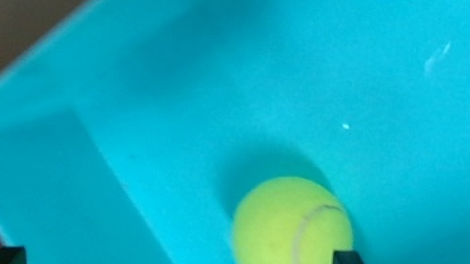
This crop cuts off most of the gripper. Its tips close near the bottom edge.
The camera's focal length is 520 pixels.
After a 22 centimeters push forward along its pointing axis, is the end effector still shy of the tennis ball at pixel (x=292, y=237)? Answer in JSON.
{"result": false}
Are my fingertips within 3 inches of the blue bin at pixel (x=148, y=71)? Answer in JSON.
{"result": false}
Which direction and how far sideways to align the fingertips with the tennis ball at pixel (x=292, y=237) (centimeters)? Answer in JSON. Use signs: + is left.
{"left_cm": -4.9}
